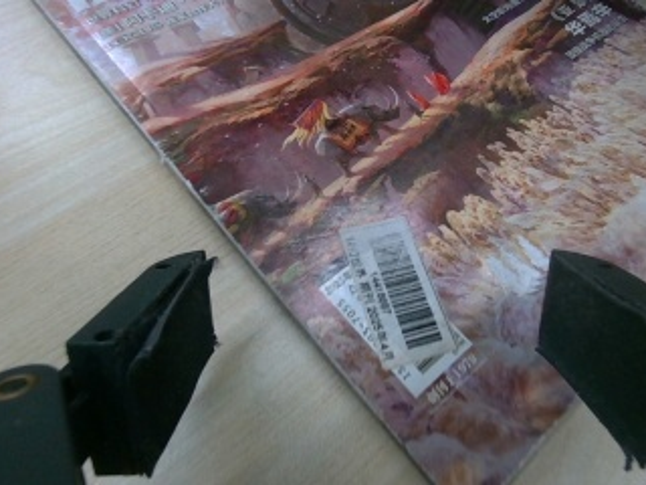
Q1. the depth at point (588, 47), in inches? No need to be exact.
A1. 6 inches

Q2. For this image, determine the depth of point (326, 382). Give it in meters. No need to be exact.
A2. 0.11 meters

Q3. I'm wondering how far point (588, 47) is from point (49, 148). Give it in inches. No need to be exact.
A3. 8 inches

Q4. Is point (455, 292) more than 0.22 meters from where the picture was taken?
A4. no

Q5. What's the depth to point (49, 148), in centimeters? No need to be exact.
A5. 15 centimeters

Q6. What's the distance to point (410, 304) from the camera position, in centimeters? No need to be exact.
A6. 11 centimeters

